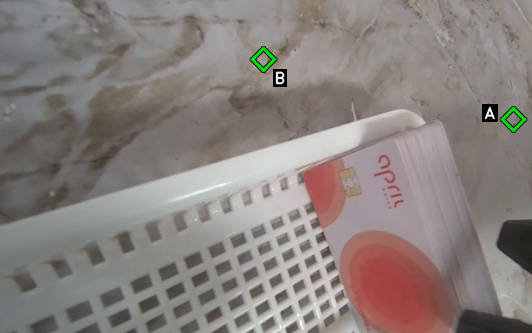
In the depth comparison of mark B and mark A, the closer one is mark B.
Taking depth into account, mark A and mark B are 22.4 cm apart.
